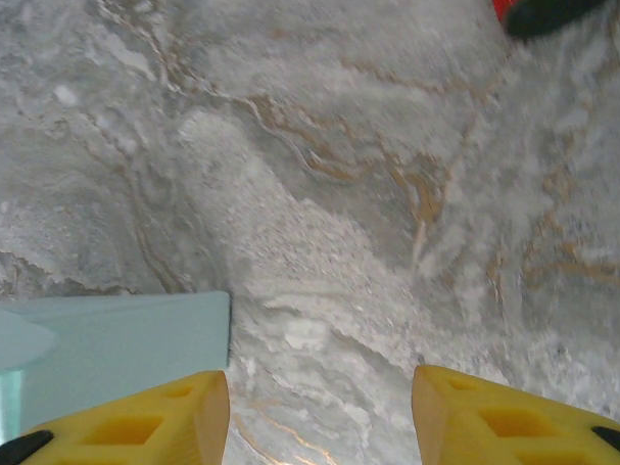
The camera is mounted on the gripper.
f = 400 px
Input: how much further forward from the jaw tips to the box at (121, 338)
Roughly is fine. Answer in a sentence.
Output: I'd say 5 cm.
Input: Determine the left-right offset of the box at (121, 338) from the fingertips. Roughly is fine. Answer in a sentence.
Output: My estimate is 8 cm left.
